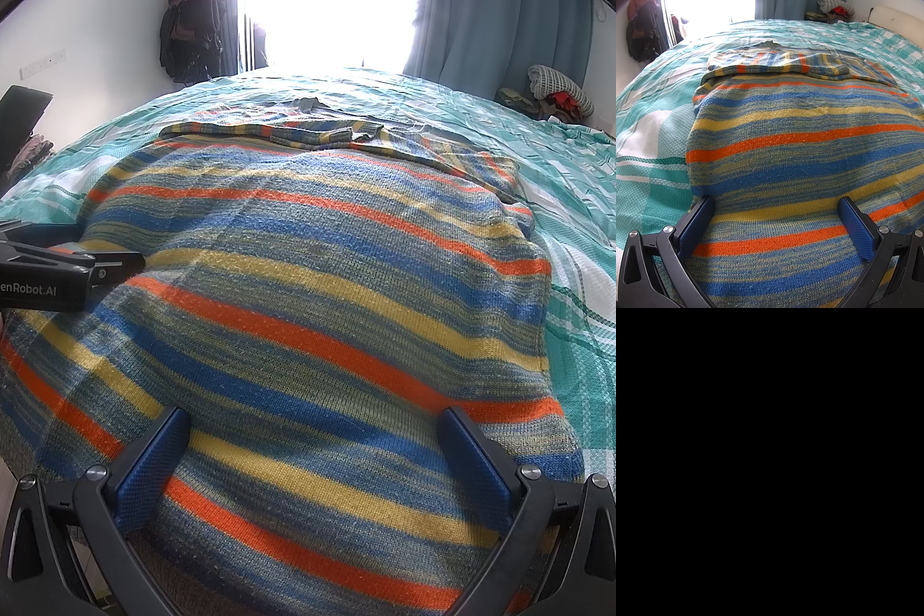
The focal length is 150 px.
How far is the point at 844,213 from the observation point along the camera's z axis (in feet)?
0.275

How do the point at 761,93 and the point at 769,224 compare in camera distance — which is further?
the point at 761,93

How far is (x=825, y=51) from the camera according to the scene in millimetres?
280

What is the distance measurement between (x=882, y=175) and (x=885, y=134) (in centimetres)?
4.3

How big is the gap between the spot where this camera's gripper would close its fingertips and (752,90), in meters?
0.106

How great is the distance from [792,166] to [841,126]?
0.058 m

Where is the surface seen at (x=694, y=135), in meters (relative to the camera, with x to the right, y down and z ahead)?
(-0.060, -0.015, 0.106)

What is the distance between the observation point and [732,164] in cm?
10.2

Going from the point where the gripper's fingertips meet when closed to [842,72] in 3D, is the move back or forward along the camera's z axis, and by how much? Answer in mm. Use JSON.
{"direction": "forward", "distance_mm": 45}

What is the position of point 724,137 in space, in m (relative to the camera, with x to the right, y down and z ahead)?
(-0.036, -0.013, 0.112)

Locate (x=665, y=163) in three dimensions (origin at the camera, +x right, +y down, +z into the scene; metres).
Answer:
(-0.092, 0.007, 0.103)

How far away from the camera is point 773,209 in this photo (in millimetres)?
91

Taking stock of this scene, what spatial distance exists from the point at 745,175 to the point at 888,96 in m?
0.214

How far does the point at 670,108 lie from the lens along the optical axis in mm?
151

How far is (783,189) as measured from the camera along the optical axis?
9.5 centimetres

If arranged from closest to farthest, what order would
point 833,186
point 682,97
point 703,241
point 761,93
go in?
point 703,241 < point 833,186 < point 761,93 < point 682,97

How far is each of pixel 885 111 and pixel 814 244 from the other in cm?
15.5

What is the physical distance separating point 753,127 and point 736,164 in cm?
3.1

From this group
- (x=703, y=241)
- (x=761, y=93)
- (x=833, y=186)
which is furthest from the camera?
(x=761, y=93)

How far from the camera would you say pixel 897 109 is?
128mm

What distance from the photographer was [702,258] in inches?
2.56

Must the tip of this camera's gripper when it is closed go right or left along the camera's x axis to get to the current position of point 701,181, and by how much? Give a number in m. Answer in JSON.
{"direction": "left", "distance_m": 0.056}

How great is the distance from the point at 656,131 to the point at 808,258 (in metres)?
0.175

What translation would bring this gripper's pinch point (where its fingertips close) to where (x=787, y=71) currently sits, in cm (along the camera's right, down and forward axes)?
(1.7, -14.2, 3.3)

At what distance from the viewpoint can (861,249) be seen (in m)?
0.059
